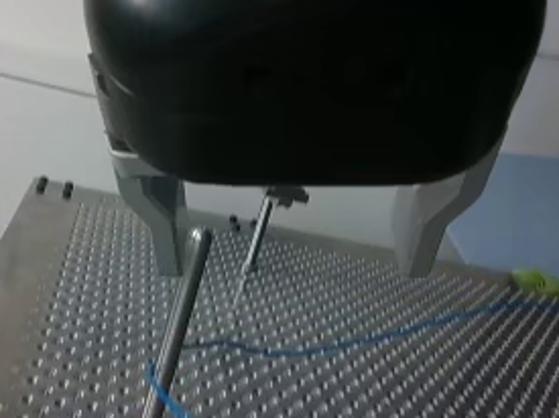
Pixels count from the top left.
The post at (173, 343) is at a depth of 0.323 m.
Weighing the table at (460, 414) against the point at (322, 250) for camera distance, the nearer is the table at (460, 414).
Checking the point at (92, 276) against the point at (275, 228), the one with less depth is the point at (92, 276).
Seen from the camera, of the point at (366, 388) and the point at (364, 321) the further one is the point at (364, 321).
